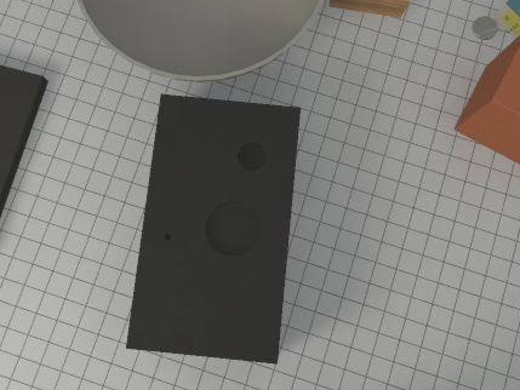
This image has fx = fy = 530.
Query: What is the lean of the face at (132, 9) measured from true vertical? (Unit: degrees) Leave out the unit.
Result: 56
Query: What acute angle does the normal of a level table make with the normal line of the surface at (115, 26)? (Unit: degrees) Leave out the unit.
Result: 52
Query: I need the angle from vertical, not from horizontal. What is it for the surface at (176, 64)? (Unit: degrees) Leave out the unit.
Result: 45
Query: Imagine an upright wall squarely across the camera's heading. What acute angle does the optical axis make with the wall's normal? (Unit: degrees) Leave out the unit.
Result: 81
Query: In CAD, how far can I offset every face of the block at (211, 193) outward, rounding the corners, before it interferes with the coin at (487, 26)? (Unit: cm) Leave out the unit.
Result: 16.9
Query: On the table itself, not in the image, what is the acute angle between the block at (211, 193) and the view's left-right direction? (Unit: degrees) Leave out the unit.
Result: 84
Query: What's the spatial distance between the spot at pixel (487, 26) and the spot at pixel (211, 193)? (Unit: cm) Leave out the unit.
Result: 27.2
